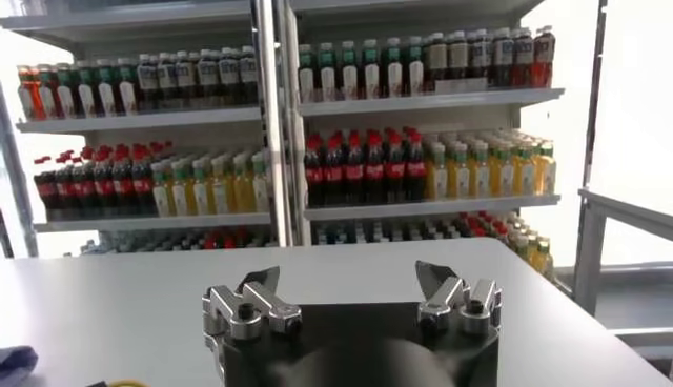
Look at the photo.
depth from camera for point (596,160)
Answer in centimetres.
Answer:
Approximately 111.0 cm.
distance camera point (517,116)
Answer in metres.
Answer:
Approximately 1.467 m.
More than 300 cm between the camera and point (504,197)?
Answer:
No.
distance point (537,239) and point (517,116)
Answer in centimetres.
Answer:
Approximately 55.1 cm.
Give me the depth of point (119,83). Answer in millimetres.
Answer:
Approximately 1212 mm.
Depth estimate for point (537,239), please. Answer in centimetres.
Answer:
Approximately 122.2 cm.
